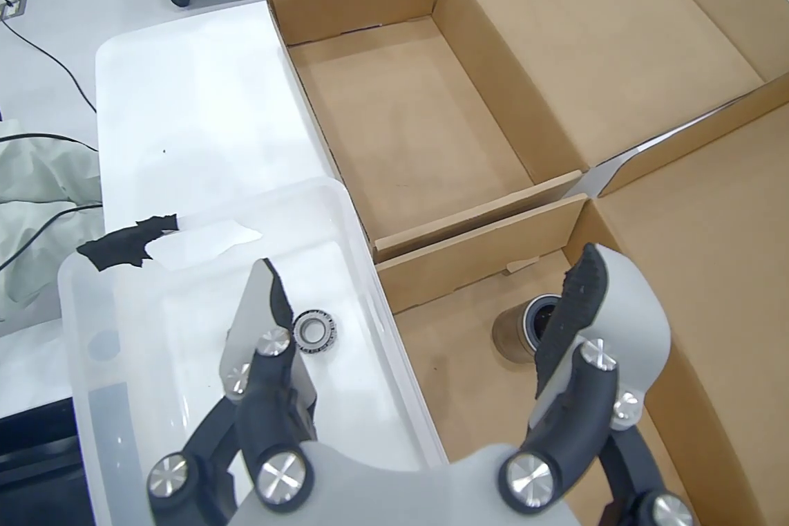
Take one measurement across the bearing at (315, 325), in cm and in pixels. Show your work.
True size ≈ 3.6 cm
Edges: (315, 310), (315, 353)
Size in pixels = 353 - 310 = 43 px
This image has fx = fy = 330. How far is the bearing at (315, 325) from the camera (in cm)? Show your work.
Distance from the camera = focal length * true size / size in pixels = 330 * 3.6 / 43 = 27.6 cm
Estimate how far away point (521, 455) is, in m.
0.059
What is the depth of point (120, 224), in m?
0.310
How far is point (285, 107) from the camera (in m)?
0.370
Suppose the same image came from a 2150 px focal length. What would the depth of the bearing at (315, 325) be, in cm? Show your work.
Distance from the camera = focal length * true size / size in pixels = 2150 * 3.6 / 43 = 180.0 cm
